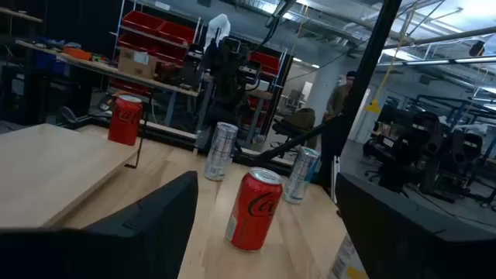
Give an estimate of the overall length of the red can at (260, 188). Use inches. Around 5in long.
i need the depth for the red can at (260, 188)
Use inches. Close to 14in.
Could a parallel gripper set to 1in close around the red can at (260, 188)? no
